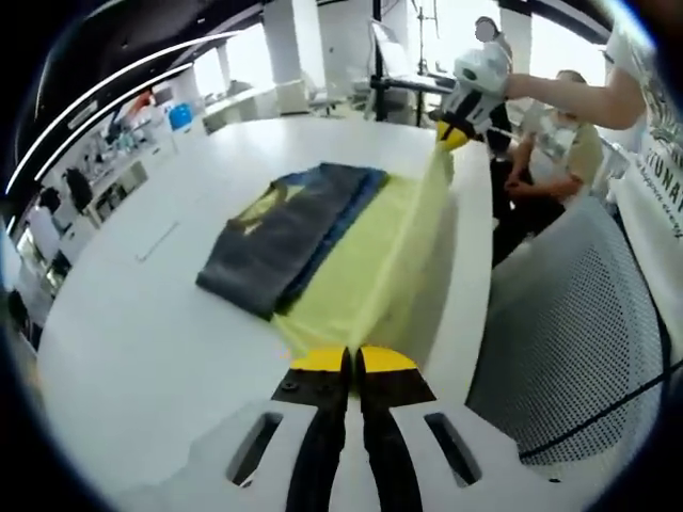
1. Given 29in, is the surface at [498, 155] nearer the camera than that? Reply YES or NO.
NO
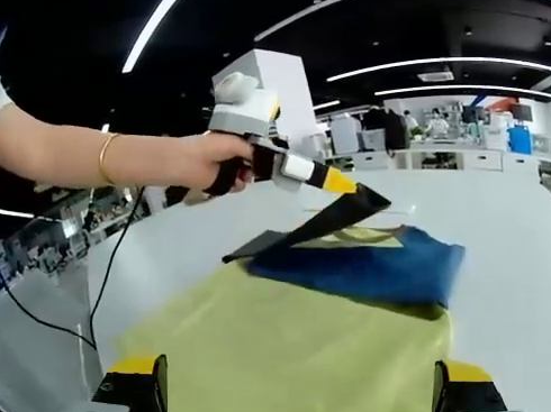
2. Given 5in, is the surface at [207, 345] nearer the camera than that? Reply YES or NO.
NO
